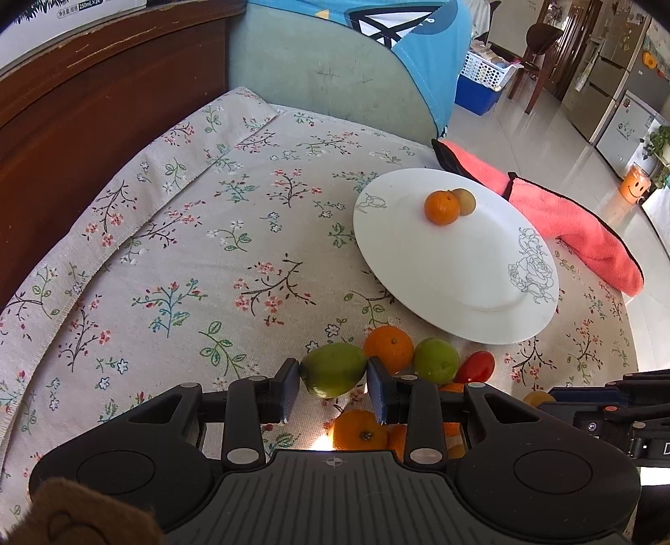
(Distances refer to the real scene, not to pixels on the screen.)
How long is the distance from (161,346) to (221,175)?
18.6cm

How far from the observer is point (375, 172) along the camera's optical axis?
1.072 feet

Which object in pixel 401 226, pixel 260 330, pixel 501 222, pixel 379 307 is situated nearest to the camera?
pixel 260 330

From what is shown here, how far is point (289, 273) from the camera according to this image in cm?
22.3

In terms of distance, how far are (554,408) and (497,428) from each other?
0.107 metres

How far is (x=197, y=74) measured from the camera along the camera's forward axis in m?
0.279

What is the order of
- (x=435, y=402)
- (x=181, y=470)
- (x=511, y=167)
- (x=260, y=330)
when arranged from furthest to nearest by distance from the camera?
(x=511, y=167)
(x=260, y=330)
(x=435, y=402)
(x=181, y=470)

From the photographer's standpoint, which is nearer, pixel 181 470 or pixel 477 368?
pixel 181 470

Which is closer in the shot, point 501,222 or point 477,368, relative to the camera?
point 477,368

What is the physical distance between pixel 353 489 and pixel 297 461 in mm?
14

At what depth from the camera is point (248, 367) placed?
182 millimetres

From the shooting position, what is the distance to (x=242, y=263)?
0.729 feet

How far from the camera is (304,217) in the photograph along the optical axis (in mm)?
262

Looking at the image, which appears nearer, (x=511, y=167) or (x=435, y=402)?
(x=435, y=402)

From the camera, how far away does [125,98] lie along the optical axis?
7.54 inches

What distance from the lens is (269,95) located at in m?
0.380

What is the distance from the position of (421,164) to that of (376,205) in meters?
0.135

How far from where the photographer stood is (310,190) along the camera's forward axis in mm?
286

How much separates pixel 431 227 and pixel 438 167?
13.5 cm

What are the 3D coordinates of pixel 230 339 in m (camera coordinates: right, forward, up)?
(-0.067, 0.189, -0.031)

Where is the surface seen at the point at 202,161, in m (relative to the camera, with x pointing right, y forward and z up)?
(-0.138, 0.286, 0.134)

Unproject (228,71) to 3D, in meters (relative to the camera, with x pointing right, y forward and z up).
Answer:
(-0.156, 0.354, 0.319)

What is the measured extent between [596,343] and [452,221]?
0.202 meters
